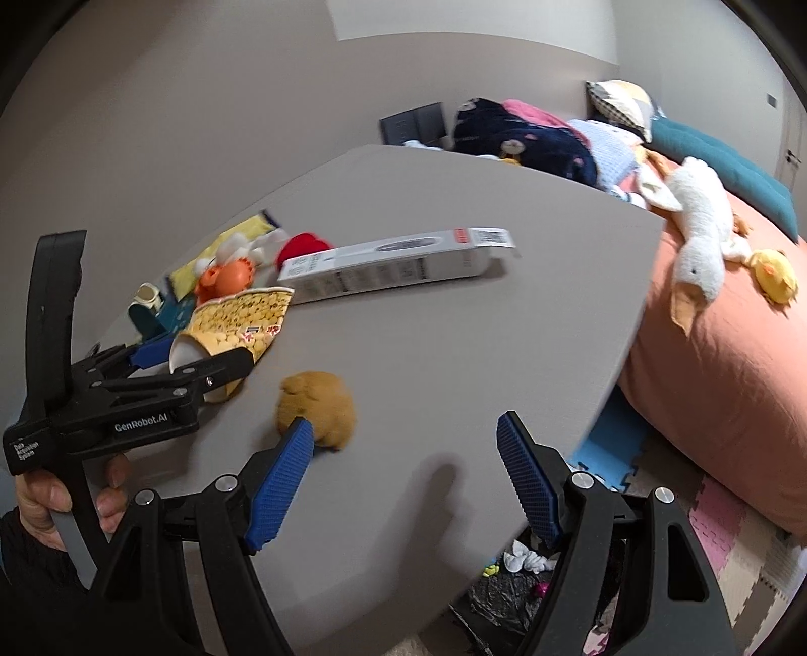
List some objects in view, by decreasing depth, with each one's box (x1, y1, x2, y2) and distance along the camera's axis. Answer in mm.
- dark blue clothing: [454, 98, 598, 187]; 486 mm
- red plush toy: [275, 233, 333, 272]; 242 mm
- orange toy: [195, 258, 255, 307]; 228 mm
- white cardboard box: [277, 228, 515, 304]; 191 mm
- brown plush toy: [276, 371, 356, 450]; 127 mm

